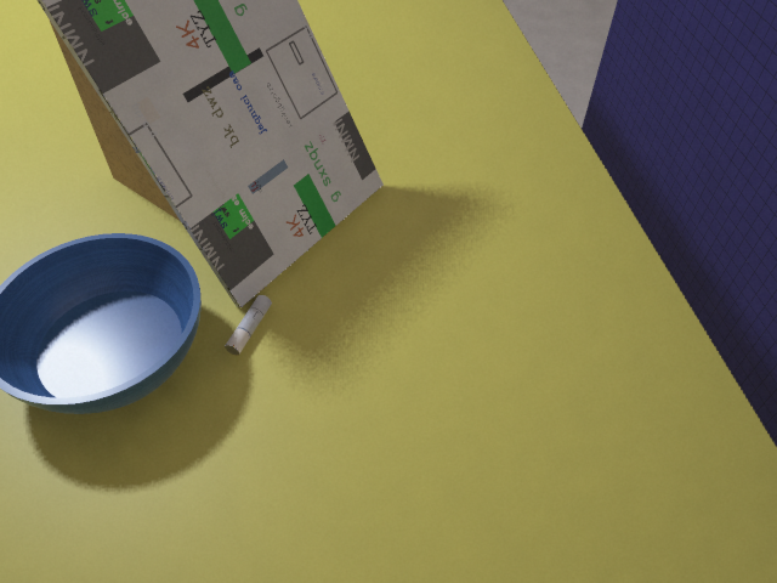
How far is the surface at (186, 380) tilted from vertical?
About 90°
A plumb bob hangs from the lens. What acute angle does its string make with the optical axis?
About 39°
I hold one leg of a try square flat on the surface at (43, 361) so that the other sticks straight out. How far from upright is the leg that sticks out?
About 2°
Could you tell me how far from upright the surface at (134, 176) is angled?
About 0°
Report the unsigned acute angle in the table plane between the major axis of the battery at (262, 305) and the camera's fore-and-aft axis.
About 21°
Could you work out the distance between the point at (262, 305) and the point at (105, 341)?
About 10.1 cm
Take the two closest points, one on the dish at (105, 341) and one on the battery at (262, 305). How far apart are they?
About 2.0 cm
